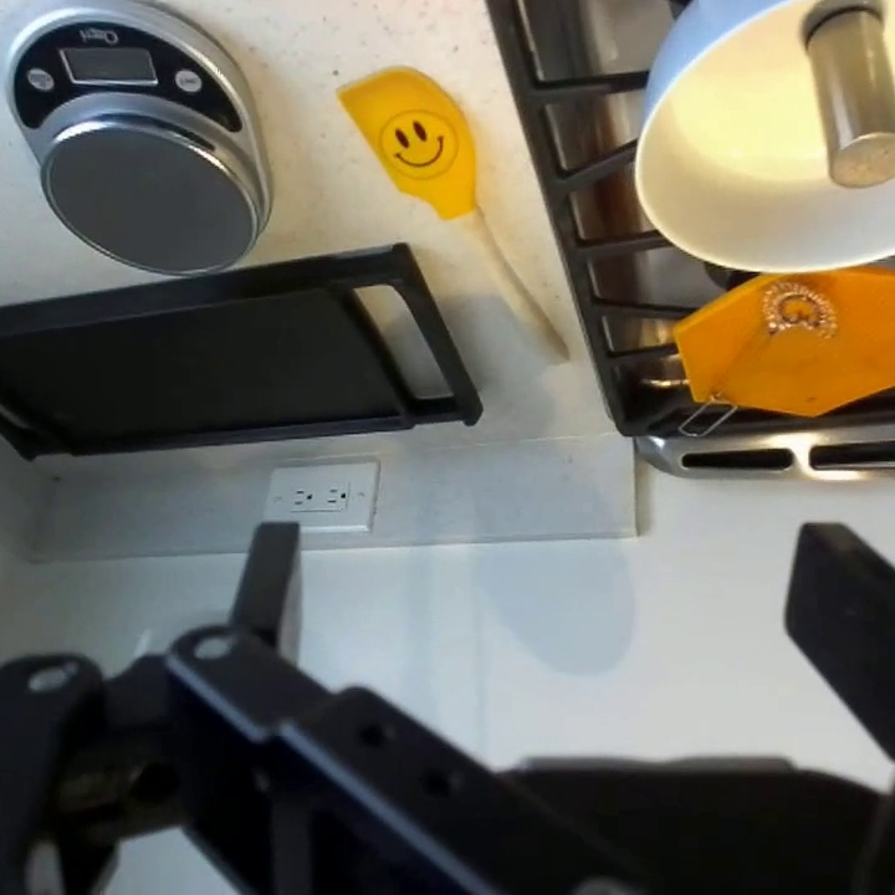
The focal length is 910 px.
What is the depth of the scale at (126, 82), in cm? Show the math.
Physical size: about 12.7 cm
Opposite edges: (38, 163), (253, 108)
Apparent size = sqrt((253 - 38)^2 + (163 - 108)^2) = 222 px
Distance from the camera = focal length * physical size / apparent size = 910 * 12.7 / 222 = 52.1 cm
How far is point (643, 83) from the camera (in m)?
0.45
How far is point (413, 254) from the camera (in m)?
0.63
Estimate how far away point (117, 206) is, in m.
0.54
